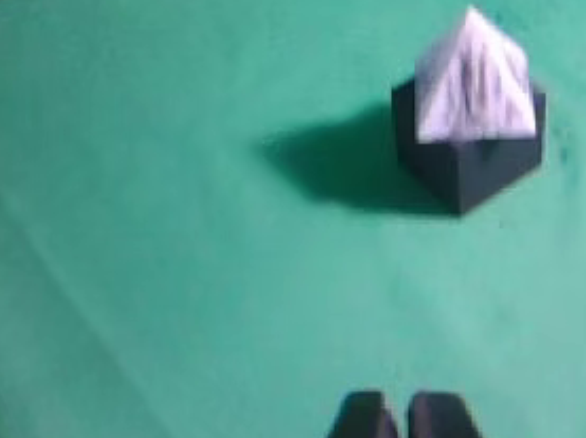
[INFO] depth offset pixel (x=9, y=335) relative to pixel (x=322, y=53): -102 mm
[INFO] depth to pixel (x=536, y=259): 536 mm
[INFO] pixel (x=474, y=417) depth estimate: 486 mm
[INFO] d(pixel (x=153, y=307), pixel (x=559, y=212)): 222 mm
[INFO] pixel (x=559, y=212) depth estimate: 552 mm
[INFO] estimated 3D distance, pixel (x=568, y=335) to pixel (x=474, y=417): 64 mm
